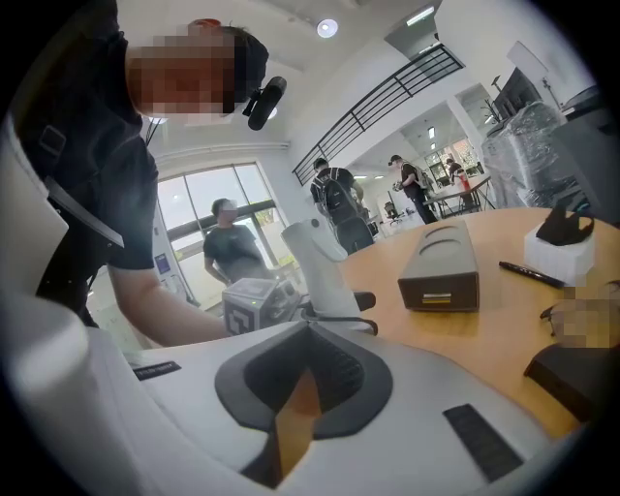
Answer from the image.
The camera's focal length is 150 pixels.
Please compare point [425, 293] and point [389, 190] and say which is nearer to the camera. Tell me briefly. Between point [425, 293] and point [389, 190], the lens is nearest to point [425, 293].
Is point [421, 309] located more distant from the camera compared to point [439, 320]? yep
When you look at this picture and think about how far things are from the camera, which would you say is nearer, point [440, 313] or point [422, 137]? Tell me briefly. From the camera's viewpoint, the closer of point [440, 313] and point [422, 137] is point [440, 313].
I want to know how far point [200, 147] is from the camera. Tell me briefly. Point [200, 147] is at a depth of 406.1 centimeters.
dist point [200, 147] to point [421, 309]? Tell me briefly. The distance separating point [200, 147] and point [421, 309] is roughly 692.7 centimeters.
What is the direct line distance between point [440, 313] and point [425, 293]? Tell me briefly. From point [440, 313] to point [425, 293] it is 6.3 centimeters.
